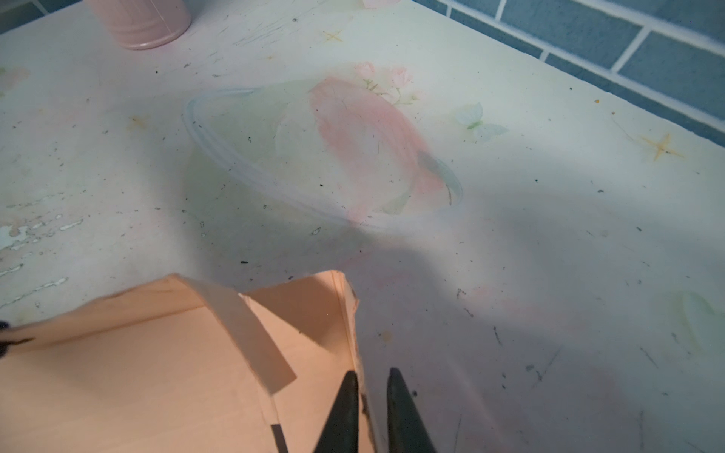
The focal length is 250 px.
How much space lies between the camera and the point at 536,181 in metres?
0.206

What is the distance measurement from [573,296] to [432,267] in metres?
0.091

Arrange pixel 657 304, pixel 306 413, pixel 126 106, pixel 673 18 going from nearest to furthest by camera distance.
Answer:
1. pixel 306 413
2. pixel 657 304
3. pixel 673 18
4. pixel 126 106

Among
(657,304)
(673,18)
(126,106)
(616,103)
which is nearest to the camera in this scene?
(657,304)

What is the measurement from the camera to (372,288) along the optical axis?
172mm

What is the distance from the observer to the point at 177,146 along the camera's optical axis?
0.766ft

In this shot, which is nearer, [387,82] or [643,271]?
[643,271]

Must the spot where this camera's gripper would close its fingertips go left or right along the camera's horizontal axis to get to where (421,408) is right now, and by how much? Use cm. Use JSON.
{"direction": "right", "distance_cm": 3.0}

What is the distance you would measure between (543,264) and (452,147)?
113mm

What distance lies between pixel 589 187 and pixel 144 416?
1.027 ft

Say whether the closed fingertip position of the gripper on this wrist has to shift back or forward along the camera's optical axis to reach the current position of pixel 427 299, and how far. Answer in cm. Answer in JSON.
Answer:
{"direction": "forward", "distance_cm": 7.4}

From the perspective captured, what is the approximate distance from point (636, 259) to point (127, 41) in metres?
0.529

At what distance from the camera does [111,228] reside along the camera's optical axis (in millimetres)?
199

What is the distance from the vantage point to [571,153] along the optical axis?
217 mm

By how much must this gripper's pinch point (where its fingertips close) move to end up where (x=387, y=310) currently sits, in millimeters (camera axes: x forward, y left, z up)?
(72, -13, 6)

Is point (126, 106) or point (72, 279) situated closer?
point (72, 279)

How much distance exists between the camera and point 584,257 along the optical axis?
0.585ft

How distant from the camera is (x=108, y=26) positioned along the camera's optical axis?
0.285 m

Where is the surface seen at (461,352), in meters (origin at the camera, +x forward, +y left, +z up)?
(0.155, -0.056, -0.065)

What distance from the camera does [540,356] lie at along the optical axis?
0.153 metres

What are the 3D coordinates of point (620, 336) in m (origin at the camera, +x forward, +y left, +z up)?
(0.156, -0.154, -0.057)

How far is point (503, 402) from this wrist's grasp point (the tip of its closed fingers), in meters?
0.098

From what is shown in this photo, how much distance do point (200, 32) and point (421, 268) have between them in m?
0.375

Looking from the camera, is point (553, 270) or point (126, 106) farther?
point (126, 106)

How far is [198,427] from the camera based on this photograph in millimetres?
121

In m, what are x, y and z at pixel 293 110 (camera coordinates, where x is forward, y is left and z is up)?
(0.249, 0.074, 0.115)

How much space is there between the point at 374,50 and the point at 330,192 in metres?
0.185
